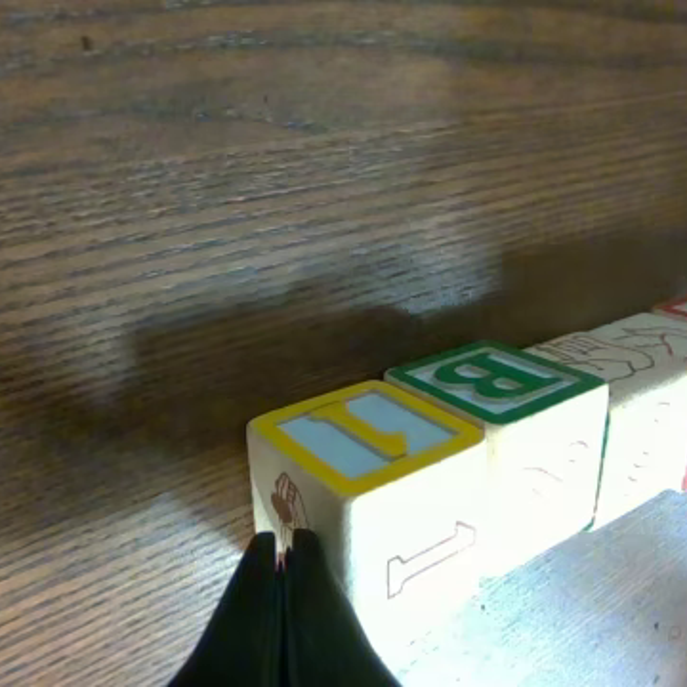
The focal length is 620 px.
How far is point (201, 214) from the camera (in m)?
0.10
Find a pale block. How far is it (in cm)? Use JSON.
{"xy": [537, 401], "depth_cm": 10.6}
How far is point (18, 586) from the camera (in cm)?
9.5
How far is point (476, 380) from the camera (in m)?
0.12
